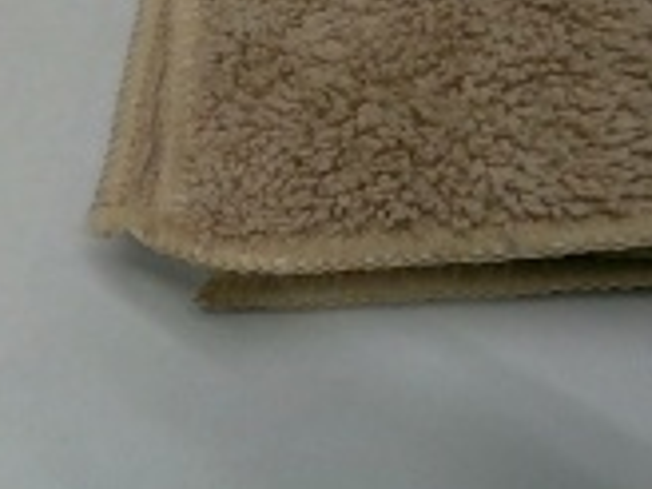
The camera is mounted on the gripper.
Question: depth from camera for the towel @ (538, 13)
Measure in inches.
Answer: 5.9 in, roughly.

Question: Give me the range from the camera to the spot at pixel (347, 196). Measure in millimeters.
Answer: 137 mm or so.

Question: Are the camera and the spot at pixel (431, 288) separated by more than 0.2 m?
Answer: no

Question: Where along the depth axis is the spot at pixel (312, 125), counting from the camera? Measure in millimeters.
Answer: Close to 143 mm.

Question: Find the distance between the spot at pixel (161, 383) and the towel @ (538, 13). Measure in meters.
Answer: Around 0.088 m, point to point.

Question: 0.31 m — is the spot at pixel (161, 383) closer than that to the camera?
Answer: yes

